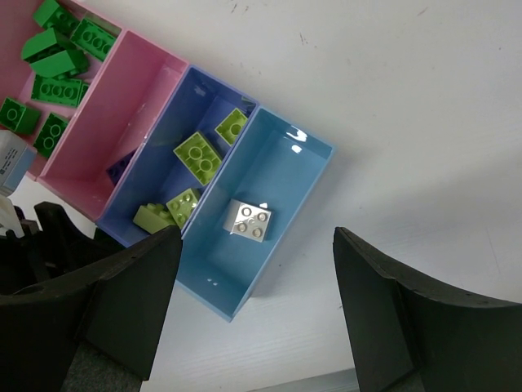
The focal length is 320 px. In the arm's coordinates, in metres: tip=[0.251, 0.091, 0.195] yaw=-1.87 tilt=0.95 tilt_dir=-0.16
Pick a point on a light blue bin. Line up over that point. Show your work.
Light blue bin: at (285, 171)
Going straight down, the gripper lands at: (299, 224)
Offset right in the image ≈ -0.012 m
Offset up in the image ≈ 0.053 m
Image right, in the arm's axes = (cos(yaw), sin(yaw)) = (cos(-1.87), sin(-1.87)) = (-0.295, -0.956)
Image up, in the arm's axes = (-sin(yaw), cos(yaw)) = (0.956, -0.295)
Move = offset right × image right + offset up × image up = -0.012 × (-0.295, -0.956) + 0.053 × (0.956, -0.295) = (0.054, -0.004) m
Target = tip + move = (0.251, 0.091) + (0.054, -0.004) = (0.305, 0.087) m
Length of the move = √(0.054² + (-0.004)²) = 0.054 m
Lined up already (within 0.02 m)? 0.054 ≥ 0.02, so no
